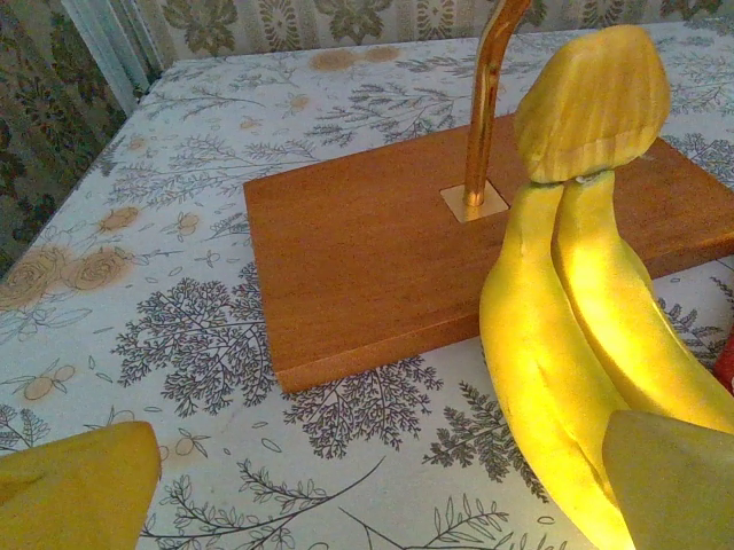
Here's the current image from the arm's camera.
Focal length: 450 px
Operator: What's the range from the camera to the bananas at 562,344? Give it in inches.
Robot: 5.4 in.
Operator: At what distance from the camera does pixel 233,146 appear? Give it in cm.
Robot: 29.6 cm.
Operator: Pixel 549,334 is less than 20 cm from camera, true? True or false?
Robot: True.
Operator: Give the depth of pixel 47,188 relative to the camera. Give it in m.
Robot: 0.345 m.
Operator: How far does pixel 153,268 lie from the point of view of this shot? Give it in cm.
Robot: 22.9 cm.
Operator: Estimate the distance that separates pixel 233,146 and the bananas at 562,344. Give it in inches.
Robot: 9.6 in.
